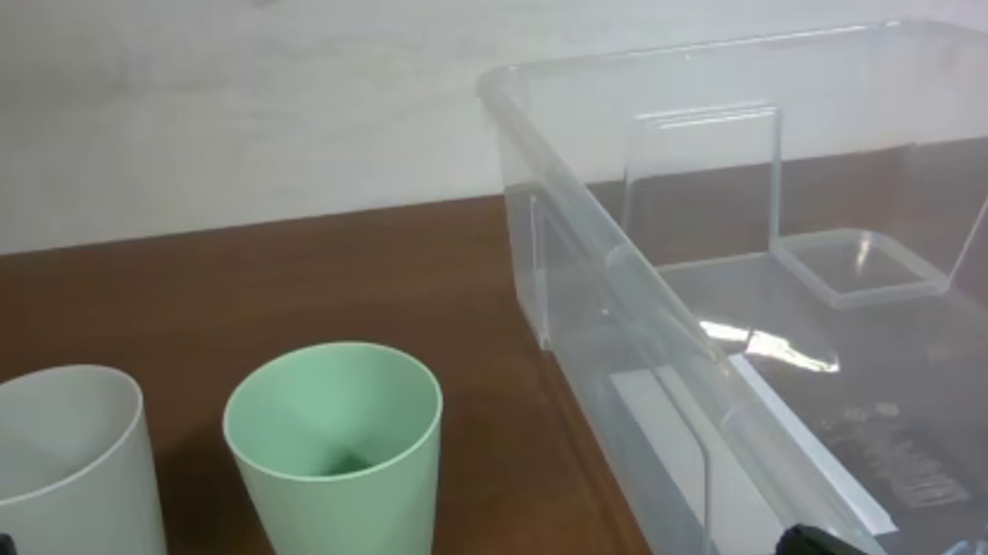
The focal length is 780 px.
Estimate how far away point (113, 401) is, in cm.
30.3
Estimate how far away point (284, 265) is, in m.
0.558
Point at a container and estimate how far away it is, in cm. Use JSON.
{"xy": [836, 213], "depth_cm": 45.8}
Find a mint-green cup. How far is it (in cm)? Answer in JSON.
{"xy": [334, 413], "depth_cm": 31.5}
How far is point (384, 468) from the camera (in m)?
0.241
